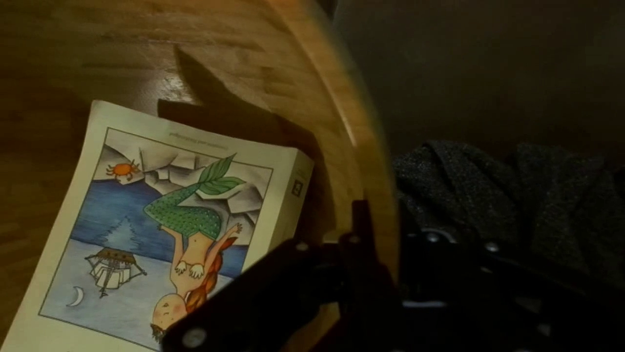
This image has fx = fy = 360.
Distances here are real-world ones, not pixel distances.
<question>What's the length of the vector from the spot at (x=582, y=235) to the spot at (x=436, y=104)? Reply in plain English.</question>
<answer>Approximately 7.9 inches.</answer>
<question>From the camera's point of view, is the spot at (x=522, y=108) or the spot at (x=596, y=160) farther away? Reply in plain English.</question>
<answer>That would be the spot at (x=522, y=108).</answer>
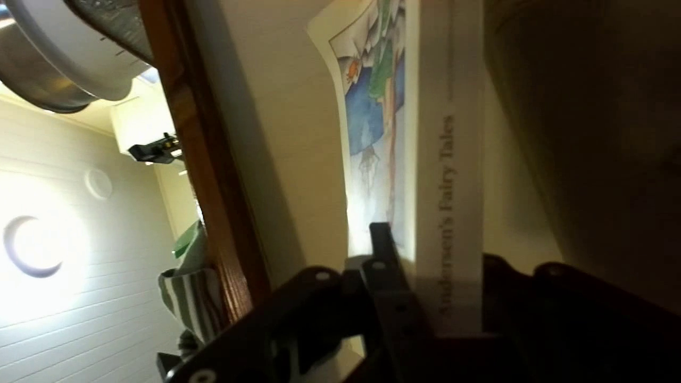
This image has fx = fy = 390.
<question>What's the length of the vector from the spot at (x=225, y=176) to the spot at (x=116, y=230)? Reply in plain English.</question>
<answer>Approximately 111.2 inches.</answer>
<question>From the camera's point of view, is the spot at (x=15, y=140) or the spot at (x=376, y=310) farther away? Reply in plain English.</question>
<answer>That would be the spot at (x=15, y=140).</answer>
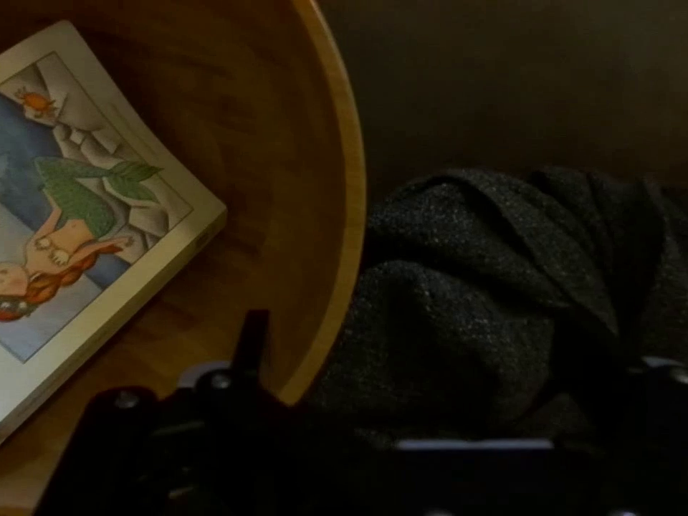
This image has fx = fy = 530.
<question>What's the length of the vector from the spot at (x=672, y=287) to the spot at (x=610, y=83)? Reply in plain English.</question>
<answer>Approximately 6.4 inches.</answer>
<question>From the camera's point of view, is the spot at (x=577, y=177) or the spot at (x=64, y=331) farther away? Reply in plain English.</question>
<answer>That would be the spot at (x=577, y=177).</answer>
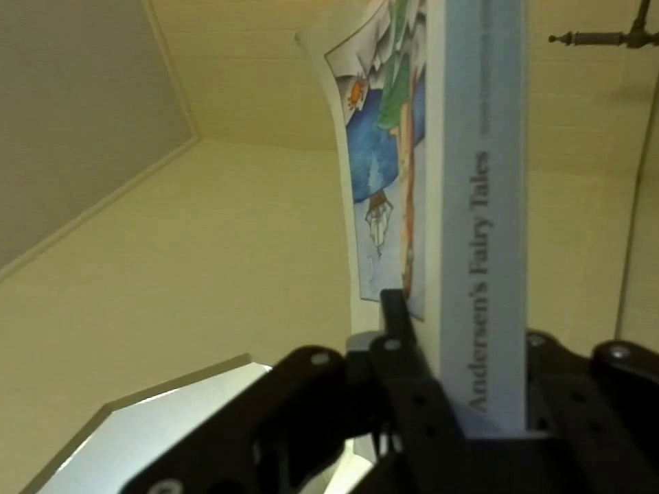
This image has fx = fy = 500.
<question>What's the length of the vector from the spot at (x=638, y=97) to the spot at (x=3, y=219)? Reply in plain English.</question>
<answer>Approximately 60.3 inches.</answer>
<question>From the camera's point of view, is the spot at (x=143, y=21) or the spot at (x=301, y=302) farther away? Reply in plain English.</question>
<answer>That would be the spot at (x=143, y=21).</answer>
